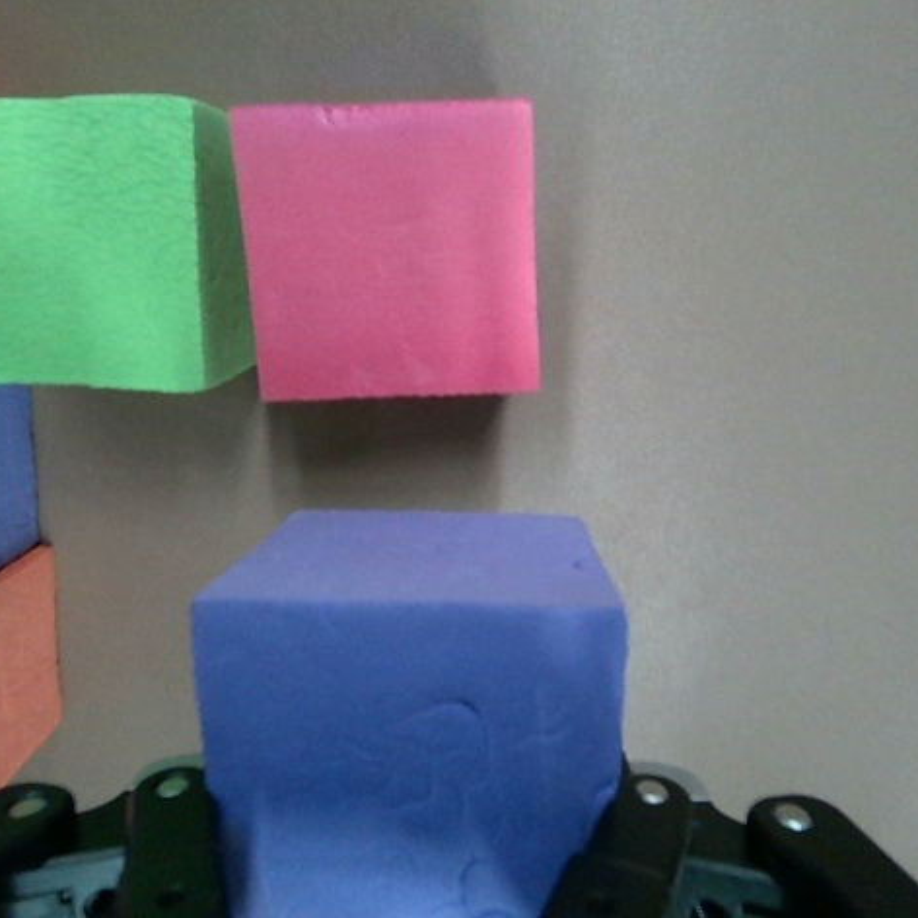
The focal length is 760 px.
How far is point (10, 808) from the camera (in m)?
0.105
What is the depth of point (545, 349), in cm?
21.6
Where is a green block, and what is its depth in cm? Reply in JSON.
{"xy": [67, 240], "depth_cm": 15.0}
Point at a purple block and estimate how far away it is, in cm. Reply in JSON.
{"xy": [413, 716], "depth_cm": 10.2}
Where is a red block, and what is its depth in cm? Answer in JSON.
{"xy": [388, 247], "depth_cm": 15.1}
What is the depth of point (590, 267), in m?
0.210
